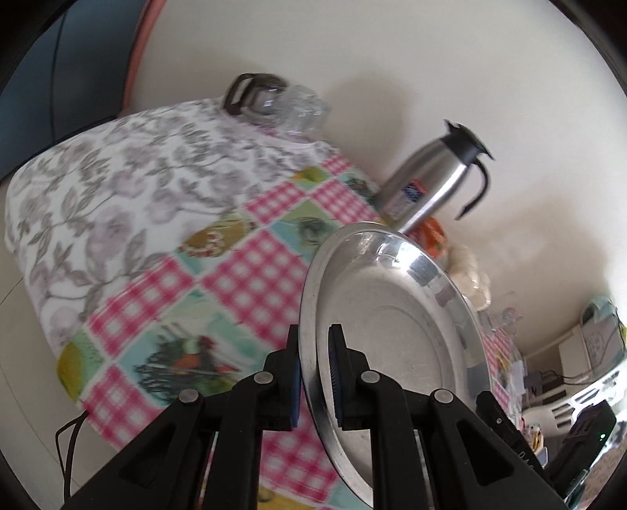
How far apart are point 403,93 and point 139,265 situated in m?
0.642

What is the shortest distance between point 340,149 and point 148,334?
627 mm

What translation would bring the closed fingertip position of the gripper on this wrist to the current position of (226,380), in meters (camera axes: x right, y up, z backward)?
(-0.080, -0.068, -0.067)

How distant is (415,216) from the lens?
1.528 feet

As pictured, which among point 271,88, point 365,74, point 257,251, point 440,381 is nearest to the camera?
point 440,381

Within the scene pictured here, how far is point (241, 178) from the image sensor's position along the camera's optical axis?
1.150 feet

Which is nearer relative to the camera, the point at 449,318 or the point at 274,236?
the point at 449,318

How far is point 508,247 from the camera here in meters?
0.522

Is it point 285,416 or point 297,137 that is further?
point 297,137

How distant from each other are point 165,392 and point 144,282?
0.363ft

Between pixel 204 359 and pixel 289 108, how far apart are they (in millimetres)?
479

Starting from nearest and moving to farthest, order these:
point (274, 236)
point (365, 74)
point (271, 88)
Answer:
point (274, 236), point (271, 88), point (365, 74)

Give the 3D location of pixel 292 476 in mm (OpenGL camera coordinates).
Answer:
(-19, -199, -168)

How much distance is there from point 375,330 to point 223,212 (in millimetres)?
242

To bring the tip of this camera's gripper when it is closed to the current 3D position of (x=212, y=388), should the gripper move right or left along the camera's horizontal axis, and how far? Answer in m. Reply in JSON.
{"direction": "left", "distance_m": 0.090}

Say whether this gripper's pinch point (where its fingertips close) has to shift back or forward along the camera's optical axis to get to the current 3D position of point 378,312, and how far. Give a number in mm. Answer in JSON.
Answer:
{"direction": "forward", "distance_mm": 47}

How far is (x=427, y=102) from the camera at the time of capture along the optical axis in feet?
1.425

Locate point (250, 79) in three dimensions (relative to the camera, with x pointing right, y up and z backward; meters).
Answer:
(-0.130, 0.404, -0.379)

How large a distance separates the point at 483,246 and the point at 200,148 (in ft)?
2.407

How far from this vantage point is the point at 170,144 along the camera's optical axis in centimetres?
31.2

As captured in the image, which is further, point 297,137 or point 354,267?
point 297,137

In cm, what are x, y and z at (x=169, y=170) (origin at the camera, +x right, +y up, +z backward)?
(-21.0, 14.5, -28.7)

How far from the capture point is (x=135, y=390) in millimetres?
145

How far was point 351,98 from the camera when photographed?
51.1 centimetres

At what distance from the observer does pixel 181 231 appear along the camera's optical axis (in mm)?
253

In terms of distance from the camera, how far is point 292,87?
487 millimetres

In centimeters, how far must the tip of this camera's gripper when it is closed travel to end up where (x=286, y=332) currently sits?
13.5
